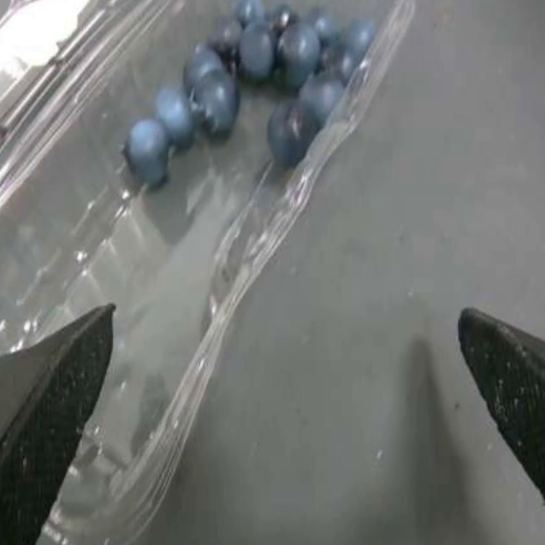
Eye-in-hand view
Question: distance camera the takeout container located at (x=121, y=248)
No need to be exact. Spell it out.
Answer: seventeen centimetres

